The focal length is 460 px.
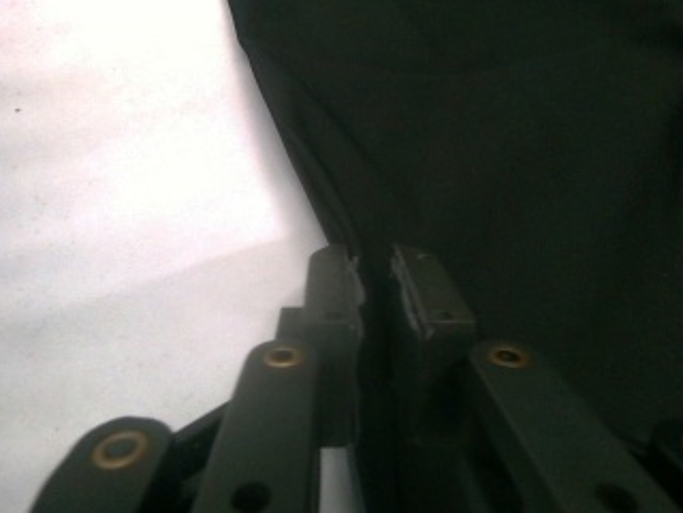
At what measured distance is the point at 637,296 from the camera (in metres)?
0.11

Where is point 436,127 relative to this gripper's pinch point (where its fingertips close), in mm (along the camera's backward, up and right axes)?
(-5, 40, 19)

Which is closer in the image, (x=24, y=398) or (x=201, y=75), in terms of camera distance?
(x=24, y=398)

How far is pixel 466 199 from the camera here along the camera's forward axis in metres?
0.11

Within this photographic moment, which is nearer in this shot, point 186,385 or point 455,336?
point 455,336

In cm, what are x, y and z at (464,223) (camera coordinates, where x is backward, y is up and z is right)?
(-10.9, 0.8, 2.8)

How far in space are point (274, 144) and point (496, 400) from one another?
8.1 cm

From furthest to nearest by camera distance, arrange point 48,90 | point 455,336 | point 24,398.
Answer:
point 48,90 → point 24,398 → point 455,336

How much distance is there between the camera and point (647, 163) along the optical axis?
5.17 inches

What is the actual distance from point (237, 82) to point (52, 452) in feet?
0.33

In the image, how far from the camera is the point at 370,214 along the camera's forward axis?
0.10 meters

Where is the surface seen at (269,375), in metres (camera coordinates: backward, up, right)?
(-0.064, -0.016, -0.010)

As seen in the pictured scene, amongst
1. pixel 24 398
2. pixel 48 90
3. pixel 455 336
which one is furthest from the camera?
pixel 48 90

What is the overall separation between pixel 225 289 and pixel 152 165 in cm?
3.7

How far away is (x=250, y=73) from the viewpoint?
0.402ft

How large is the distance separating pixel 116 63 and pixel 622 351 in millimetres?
144

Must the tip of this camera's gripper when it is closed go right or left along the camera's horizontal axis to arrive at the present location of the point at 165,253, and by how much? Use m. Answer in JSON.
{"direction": "left", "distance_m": 0.047}

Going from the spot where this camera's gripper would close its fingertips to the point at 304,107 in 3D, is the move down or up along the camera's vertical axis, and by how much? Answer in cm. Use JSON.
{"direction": "up", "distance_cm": 4.3}

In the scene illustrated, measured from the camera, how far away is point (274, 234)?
0.12 m

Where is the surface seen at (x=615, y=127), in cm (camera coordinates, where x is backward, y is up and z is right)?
(-13.5, 3.7, 7.9)

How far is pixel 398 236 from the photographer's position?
0.338 feet

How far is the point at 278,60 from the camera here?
116mm

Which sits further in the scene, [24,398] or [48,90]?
[48,90]

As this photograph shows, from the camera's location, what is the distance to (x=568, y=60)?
0.481ft

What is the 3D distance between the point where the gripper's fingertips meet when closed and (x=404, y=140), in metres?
0.04

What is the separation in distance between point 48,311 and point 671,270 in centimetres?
15.1

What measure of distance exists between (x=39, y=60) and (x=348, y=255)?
9.6 cm
